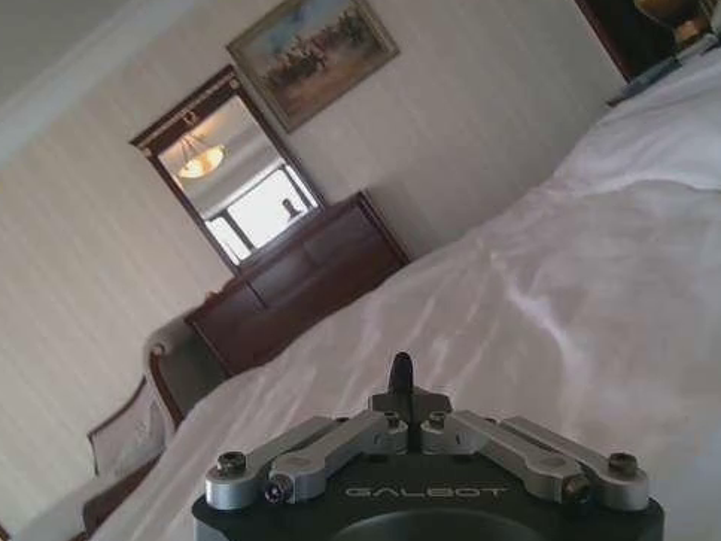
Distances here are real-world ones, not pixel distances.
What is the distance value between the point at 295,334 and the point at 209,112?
1.361 m

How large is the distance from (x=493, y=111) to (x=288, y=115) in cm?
116.0

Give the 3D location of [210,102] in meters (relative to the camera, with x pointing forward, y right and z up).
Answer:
(3.308, -0.841, 0.950)

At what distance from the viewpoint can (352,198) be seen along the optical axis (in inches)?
114.91

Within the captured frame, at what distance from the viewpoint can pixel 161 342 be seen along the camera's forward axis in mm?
2840

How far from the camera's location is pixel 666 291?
1.559ft

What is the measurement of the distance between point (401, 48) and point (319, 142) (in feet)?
2.271

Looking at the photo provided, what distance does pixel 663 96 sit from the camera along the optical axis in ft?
3.291

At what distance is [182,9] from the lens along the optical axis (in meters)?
3.279

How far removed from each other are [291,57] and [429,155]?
3.125 ft

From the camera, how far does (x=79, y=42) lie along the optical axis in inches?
127.99

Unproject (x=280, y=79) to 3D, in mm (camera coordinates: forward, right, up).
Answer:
(3296, -446, 1075)

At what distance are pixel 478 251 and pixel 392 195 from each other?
7.244 ft

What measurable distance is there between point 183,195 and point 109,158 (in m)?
0.496

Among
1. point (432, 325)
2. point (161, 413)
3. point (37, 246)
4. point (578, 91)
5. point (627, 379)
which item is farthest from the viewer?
point (37, 246)

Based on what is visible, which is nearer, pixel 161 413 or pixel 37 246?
pixel 161 413

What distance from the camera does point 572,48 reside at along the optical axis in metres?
3.171

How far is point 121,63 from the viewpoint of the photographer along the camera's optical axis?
3342 millimetres

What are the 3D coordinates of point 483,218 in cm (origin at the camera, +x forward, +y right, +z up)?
(333.2, 70.7, 29.9)

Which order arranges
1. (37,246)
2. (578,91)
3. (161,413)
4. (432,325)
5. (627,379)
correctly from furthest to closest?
(37,246) > (578,91) > (161,413) > (432,325) > (627,379)

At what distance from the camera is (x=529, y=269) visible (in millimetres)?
822

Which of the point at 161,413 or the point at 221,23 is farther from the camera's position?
the point at 221,23
